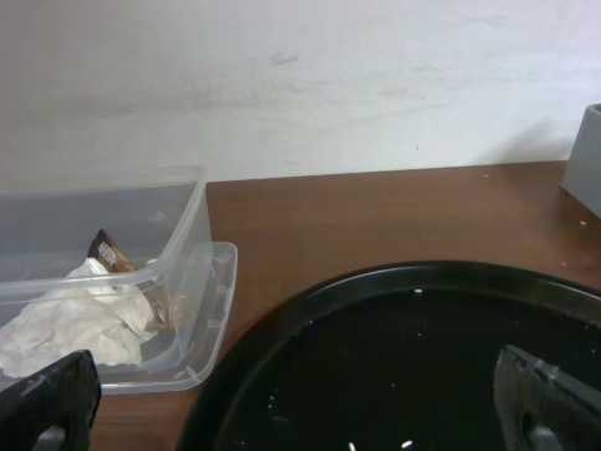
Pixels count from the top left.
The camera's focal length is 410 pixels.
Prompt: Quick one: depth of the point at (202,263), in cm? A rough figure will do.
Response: 39 centimeters.

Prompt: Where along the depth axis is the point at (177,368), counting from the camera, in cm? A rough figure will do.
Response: 31 centimeters.

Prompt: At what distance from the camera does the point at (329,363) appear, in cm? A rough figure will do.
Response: 30 centimeters.

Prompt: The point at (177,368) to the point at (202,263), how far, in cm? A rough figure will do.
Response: 11 centimeters.

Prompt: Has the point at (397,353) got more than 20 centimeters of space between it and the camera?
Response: Yes.

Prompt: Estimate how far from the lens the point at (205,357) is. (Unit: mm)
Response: 313 millimeters.

